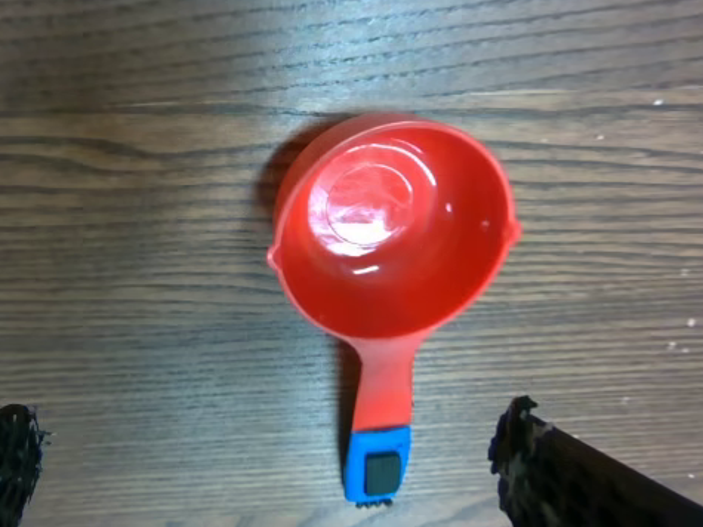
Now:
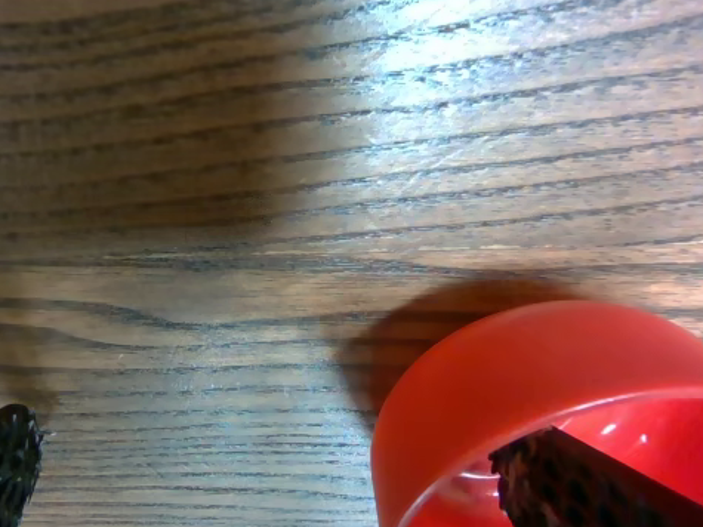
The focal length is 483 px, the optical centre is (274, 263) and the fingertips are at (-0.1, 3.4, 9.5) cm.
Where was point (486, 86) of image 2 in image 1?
out of view
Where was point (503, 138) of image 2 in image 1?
[341, 26]
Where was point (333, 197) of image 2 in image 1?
[244, 65]
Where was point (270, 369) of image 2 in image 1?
[210, 187]
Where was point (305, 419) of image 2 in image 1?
[235, 226]
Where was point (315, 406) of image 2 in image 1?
[241, 216]
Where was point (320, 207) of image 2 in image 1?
[236, 72]
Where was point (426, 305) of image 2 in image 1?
[305, 139]
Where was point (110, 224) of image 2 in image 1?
[107, 84]
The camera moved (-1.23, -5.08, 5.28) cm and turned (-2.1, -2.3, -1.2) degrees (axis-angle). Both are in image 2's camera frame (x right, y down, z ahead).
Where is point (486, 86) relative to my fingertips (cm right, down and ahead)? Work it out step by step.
Match in image 1: out of view, so can't triangulate
Estimated depth ≈ 7.6 cm
Right of the camera = (x − centre x) × depth / focal length = (486 − 274) × 7.6 / 483 = 3.3 cm
Down from the camera = (y − centre y) × depth / focal length = (86 − 263) × 7.6 / 483 = -2.8 cm
Offset = (right, down, depth) − fingertips = (3.3, -2.8, 7.6) − (-0.1, 3.4, 9.5) = (3.4, -6.2, -1.9) cm
Would the fingertips close on that exact spot? no
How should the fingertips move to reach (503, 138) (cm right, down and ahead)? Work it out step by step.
Match in image 1: (341, 26)
Lens distortion: small
With the camera's turn undone = (341, 26) rotated by (2.1, 2.3, 1.2) degrees = (368, 4)
Disparity in x = 368 − 503 = -135 px
Pixels from centre = 368 − 274 = 94 px
Depth = (focal length × move right − pixels from centre × move ahead) / disparity = (483 × (-1.23) − 94 × 5.28) / (-135) = (-594.09 − 496.32) / (-135) = -1090.41 / (-135) = 8.1 cm
Right of the camera = (x − centre x) × depth / focal length = (503 − 274) × 8.1 / 483 = 3.8 cm
Down from the camera = (y − centre y) × depth / focal length = (138 − 263) × 8.1 / 483 = -2.1 cm
Offset = (right, down, depth) − fingertips = (3.8, -2.1, 8.1) − (-0.1, 3.4, 9.5) = (3.9, -5.5, -1.4) cm
Would the fingertips close on that exact spot? no
